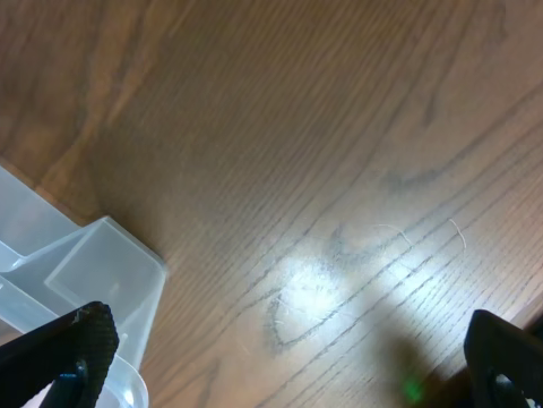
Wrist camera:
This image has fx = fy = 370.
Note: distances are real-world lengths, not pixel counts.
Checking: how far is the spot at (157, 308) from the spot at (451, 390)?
27.8cm.

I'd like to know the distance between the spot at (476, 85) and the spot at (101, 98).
26.7cm.

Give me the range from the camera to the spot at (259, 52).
25.0cm.

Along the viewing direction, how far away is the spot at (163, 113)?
26.1cm.

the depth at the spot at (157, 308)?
30.5cm.

